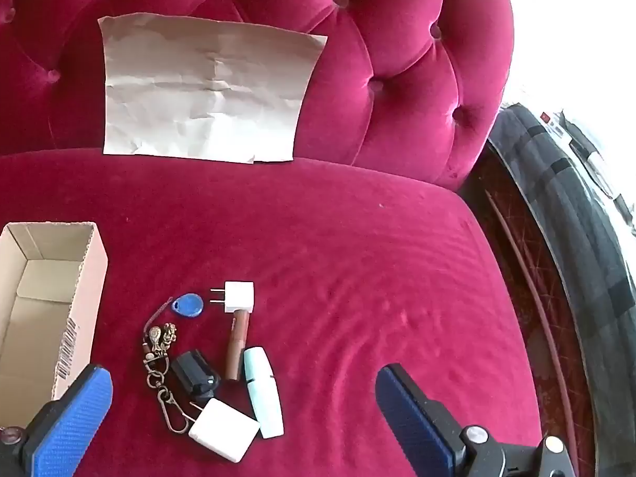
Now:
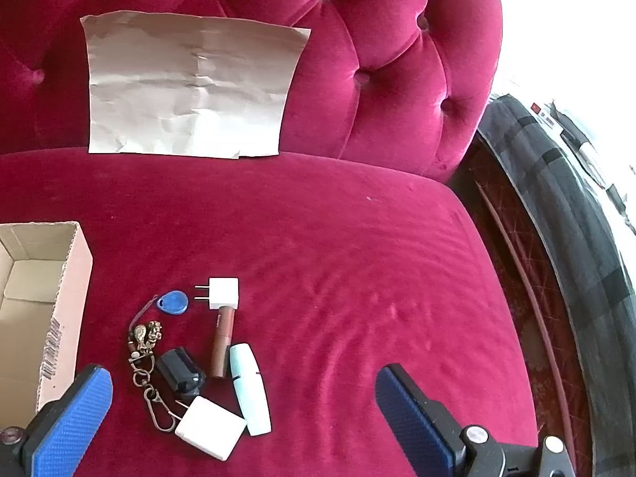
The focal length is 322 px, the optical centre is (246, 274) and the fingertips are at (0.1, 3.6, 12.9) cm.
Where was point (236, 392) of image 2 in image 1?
[250, 395]
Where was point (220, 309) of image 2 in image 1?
[235, 313]
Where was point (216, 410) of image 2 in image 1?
[230, 412]
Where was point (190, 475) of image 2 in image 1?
out of view
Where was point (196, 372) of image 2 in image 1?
[211, 374]
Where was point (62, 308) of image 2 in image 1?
[78, 308]
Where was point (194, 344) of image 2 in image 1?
[209, 347]
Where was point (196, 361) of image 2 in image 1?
[210, 363]
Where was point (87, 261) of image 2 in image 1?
[103, 262]
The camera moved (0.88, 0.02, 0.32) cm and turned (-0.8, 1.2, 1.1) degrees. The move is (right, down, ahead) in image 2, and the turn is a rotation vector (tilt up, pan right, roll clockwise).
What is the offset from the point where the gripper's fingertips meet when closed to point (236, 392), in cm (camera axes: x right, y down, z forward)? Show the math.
In image 1: (250, 395)
Lens distortion: small
With the camera's turn undone = (250, 395) rotated by (0.8, -1.2, -1.1) degrees = (246, 390)
Shift in x = 246 − 236 = 10 px
Pixels from centre = 246 − 246 = 0 px
Depth = (focal length × move right − pixels from centre × move ahead) / shift = (322 × 0.88 − 0 × 0.32) / 10 = (283.36 − 0) / 10 = 283.36 / 10 = 28.3 cm
Right of the camera ≈ -0.9 cm
Down from the camera ≈ 10.9 cm
From the fingertips = (right, down, depth) − fingertips = (-0.9, 10.9, 28.3) − (0.1, 3.6, 12.9) = (-1.0, 7.3, 15.4) cm
Is that point where the fingertips would close? no
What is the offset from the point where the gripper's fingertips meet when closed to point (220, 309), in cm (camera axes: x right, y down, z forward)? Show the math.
In image 1: (235, 313)
Lens distortion: small
With the camera's turn undone = (235, 313) rotated by (0.8, -1.2, -1.1) degrees = (229, 309)
Shift in x = 229 − 220 = 9 px, too small to triangulate
Depth ≈ 32.5 cm
Right of the camera = (x − centre x) × depth / focal length = (220 − 246) × 32.5 / 322 = -2.6 cm
Down from the camera = (y − centre y) × depth / focal length = (309 − 274) × 32.5 / 322 = 3.5 cm
From the fingertips = (right, down, depth) − fingertips = (-2.6, 3.5, 32.5) − (0.1, 3.6, 12.9) = (-2.7, -0.1, 19.6) cm
Is that point where the fingertips would close? no
